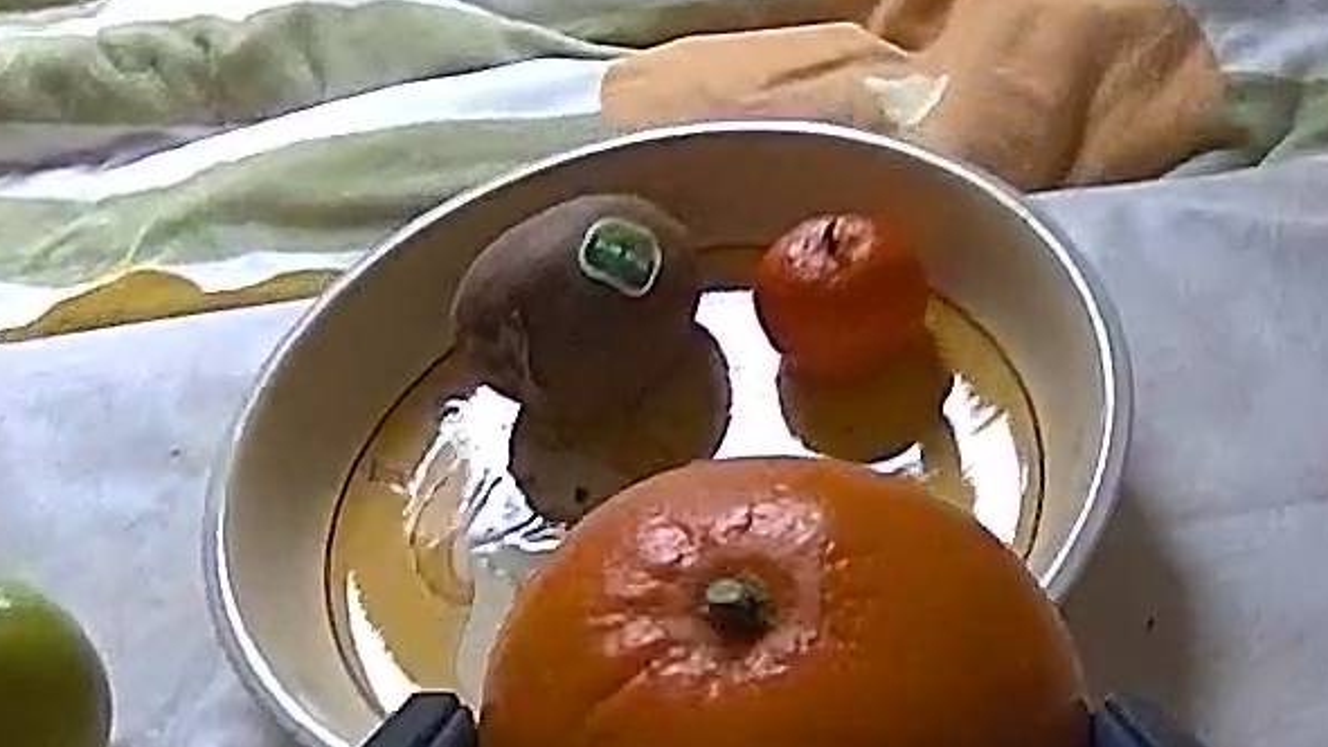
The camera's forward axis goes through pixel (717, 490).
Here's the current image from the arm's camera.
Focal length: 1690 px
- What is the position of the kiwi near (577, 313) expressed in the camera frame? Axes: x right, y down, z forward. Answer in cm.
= -4.1, -0.4, 36.8
